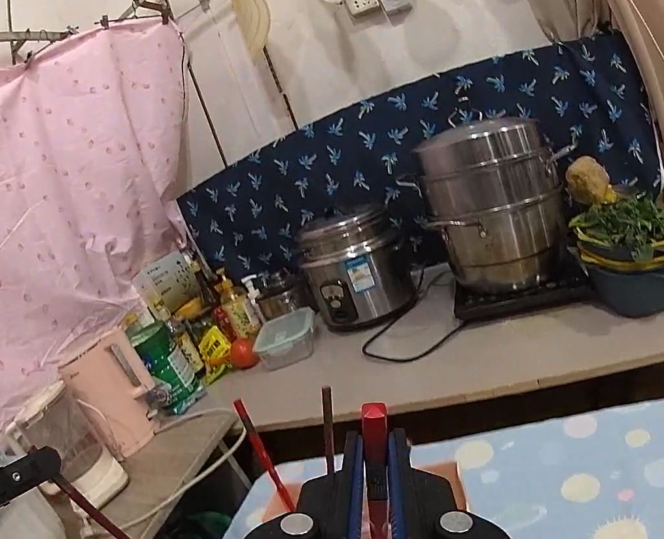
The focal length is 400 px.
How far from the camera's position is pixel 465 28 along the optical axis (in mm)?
993

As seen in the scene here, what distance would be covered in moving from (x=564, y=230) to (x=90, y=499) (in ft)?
3.42

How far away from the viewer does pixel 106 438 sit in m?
0.70

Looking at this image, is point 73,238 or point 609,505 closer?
point 609,505

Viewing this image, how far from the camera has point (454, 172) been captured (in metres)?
0.69

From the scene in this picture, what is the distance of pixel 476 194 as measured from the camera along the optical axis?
685 mm

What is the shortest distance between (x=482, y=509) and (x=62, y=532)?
0.65 meters

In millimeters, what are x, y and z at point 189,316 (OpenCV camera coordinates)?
(-428, 126, 1158)

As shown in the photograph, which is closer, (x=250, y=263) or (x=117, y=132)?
(x=117, y=132)

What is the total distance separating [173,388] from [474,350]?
2.242 feet

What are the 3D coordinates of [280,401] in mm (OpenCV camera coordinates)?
(-106, 258, 772)

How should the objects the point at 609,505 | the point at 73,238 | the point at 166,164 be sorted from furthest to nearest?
the point at 166,164 > the point at 73,238 > the point at 609,505

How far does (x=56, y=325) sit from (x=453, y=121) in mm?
1111

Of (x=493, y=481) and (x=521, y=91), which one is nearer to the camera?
(x=493, y=481)

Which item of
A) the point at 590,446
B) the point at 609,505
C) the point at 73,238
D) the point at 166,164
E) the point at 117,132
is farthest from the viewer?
the point at 166,164

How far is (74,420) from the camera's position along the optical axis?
76.2 centimetres

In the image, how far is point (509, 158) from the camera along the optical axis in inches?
25.17

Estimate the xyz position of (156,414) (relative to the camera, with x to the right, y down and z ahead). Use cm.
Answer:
(-39.4, 29.9, 79.2)

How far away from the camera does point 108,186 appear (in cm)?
105.7

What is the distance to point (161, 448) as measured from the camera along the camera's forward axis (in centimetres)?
70.8

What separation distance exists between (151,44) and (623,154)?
56.07 inches

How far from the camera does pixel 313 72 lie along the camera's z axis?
1.16m

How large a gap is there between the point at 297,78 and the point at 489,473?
3.880 feet
